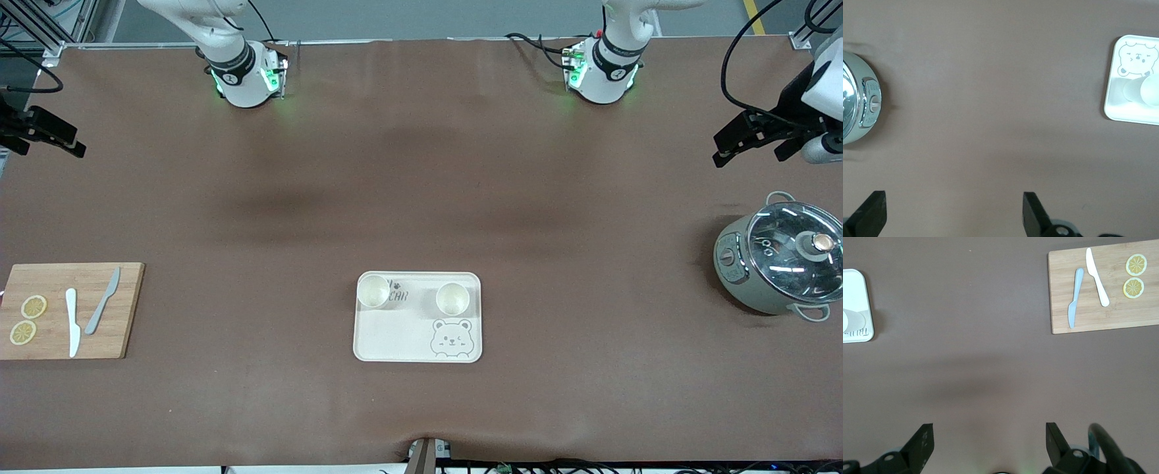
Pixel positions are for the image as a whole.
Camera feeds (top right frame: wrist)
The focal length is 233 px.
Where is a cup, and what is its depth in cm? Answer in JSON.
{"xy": [1141, 92], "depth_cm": 56.7}
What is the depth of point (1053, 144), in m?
0.635
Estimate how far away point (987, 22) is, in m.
0.609
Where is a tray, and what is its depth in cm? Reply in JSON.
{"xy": [1120, 108], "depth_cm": 61.1}
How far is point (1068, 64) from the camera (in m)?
0.613
